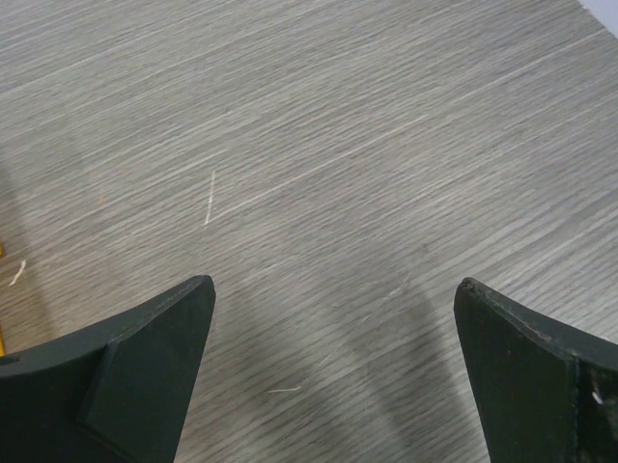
I'm checking: pixel (381, 326) further than 230 mm from the camera?

No

Measure pixel (579, 196) to pixel (381, 326), straight line. Report lengths in mm. Answer in a sentence.

The estimated distance from pixel (381, 326) to pixel (579, 196) is 113 mm.

How much distance separates the camera from pixel (579, 196)? Report lengths in mm. Answer in a sentence.

From where the picture was taken, pixel (579, 196) is about 187 mm away.

Looking at this photo, what's the depth of pixel (597, 172)? Report lengths in mm. Answer in a sentence.

Measured from the camera, pixel (597, 172) is 191 mm away.

At what distance from the camera does pixel (479, 199) appear? Report lengths in mm. Answer in a sentence.

Pixel (479, 199) has a depth from the camera of 191 mm.

